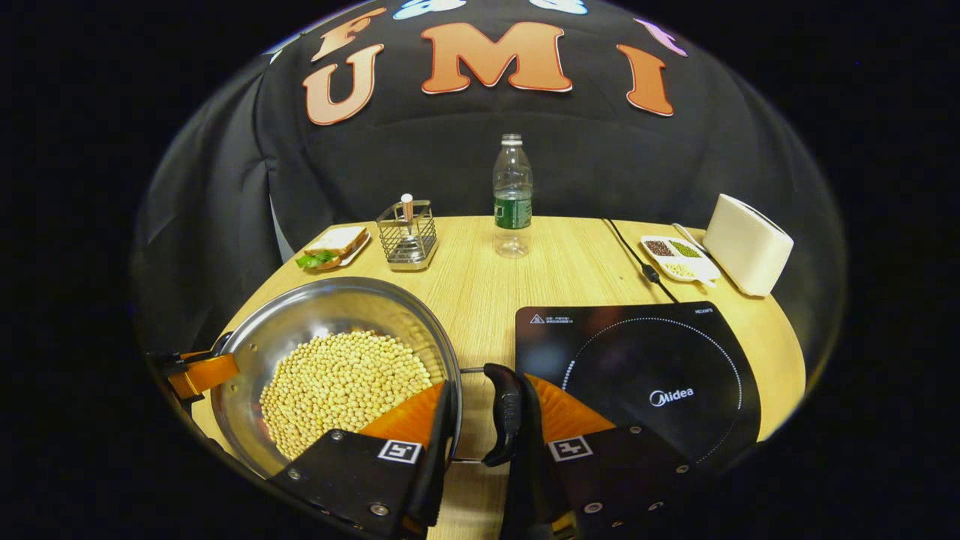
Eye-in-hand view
[request] Before I do anything, I need to know how wide the plastic bottle at (511, 196) is. (in cm)
[reply] The plastic bottle at (511, 196) is approximately 6.4 centimetres in width.
[request] What depth would a depth sensor at the camera report for the plastic bottle at (511, 196)? (in cm)
[reply] The camera sees the plastic bottle at (511, 196) at a depth of 37.6 centimetres.
[request] Need to know the nearer one: the black induction cooktop at (644, 375) or the pot at (334, 326).
[reply] Comparing the black induction cooktop at (644, 375) with the pot at (334, 326), the nearer to the camera is the black induction cooktop.
